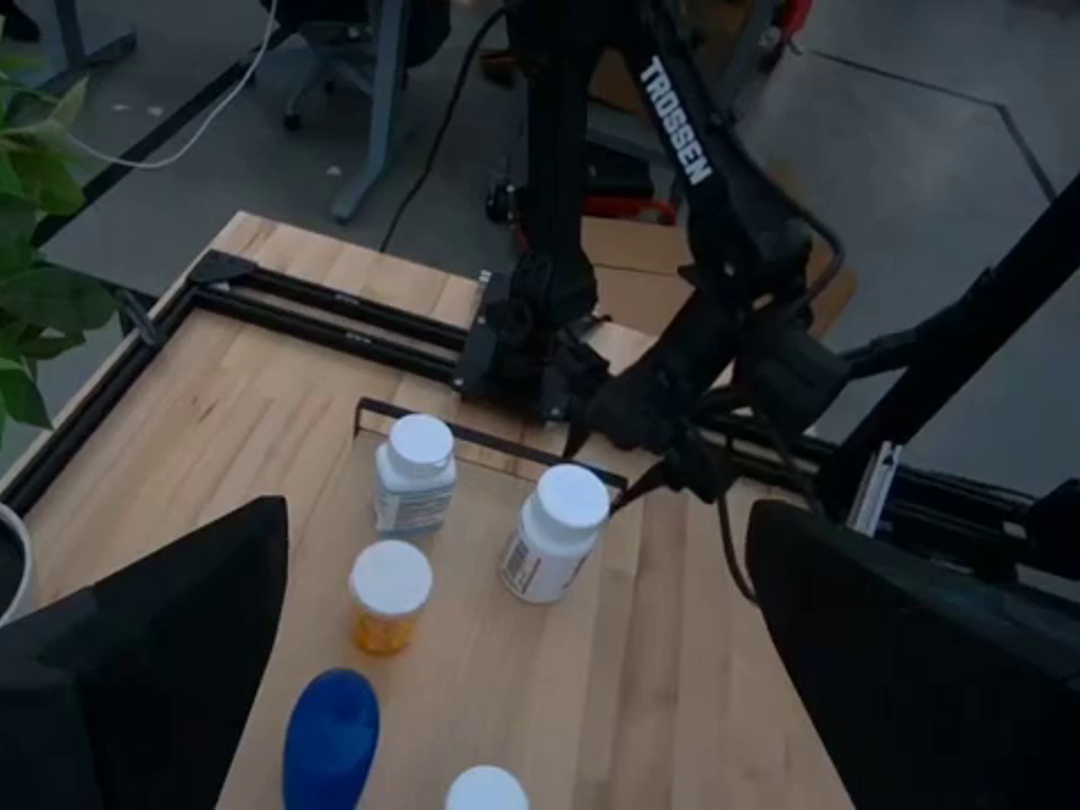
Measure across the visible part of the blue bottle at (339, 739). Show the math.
True size ≈ 3.9 cm
Endpoints: (286, 739), (376, 739)
Size in pixels = 376 - 286 = 90 px
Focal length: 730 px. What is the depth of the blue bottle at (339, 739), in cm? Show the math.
Depth = focal length · true size / size in pixels = 730 · 3.9 / 90 = 31.6 cm
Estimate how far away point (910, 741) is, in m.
0.076
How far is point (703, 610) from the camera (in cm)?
67.2
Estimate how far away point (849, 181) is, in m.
3.100
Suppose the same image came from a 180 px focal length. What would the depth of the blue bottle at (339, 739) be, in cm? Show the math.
Depth = focal length · true size / size in pixels = 180 · 3.9 / 90 = 7.8 cm
